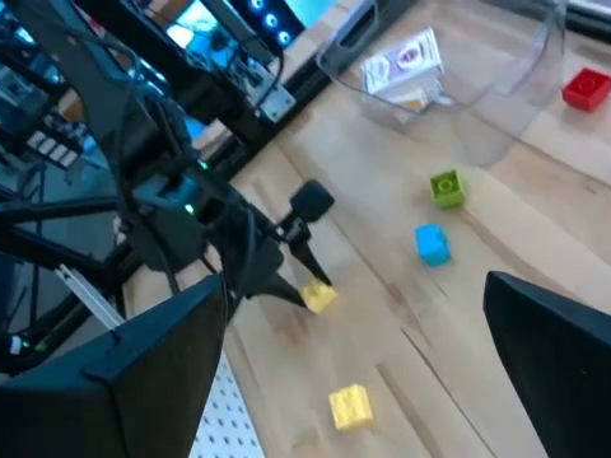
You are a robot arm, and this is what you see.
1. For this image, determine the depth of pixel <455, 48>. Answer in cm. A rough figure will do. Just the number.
54
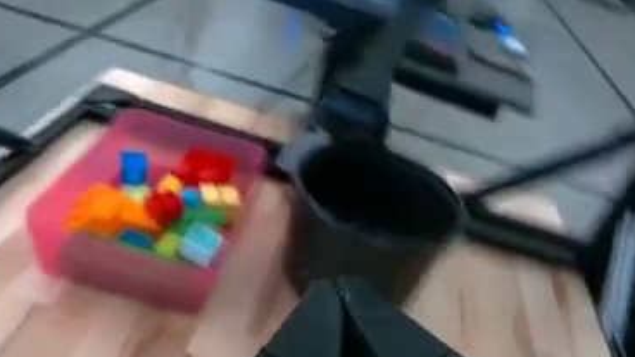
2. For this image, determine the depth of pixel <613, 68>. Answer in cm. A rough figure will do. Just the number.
473
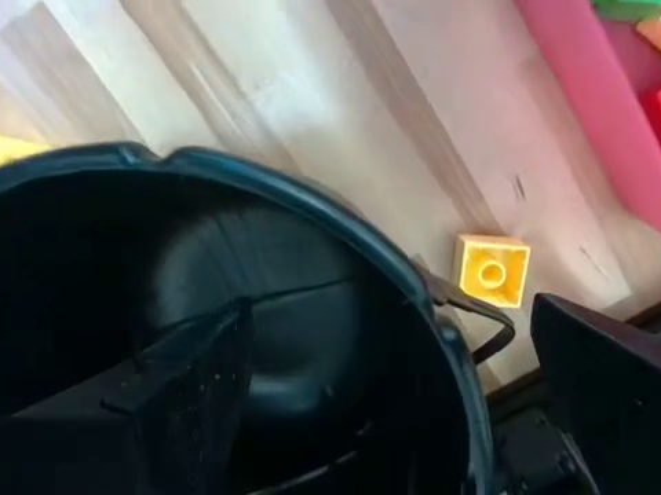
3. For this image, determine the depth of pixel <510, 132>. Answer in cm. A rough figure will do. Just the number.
22
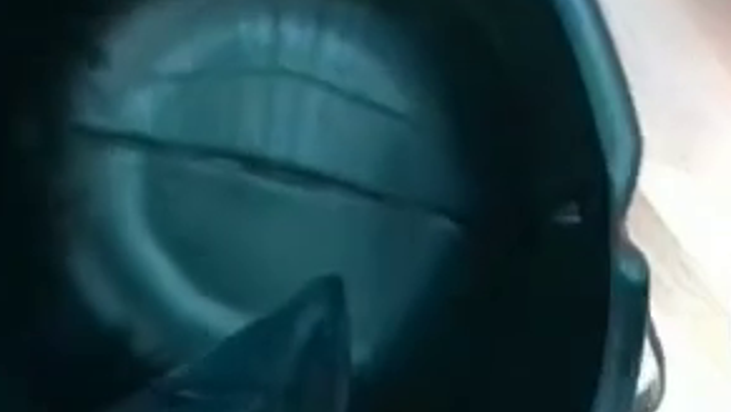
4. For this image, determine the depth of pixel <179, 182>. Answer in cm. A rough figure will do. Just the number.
23
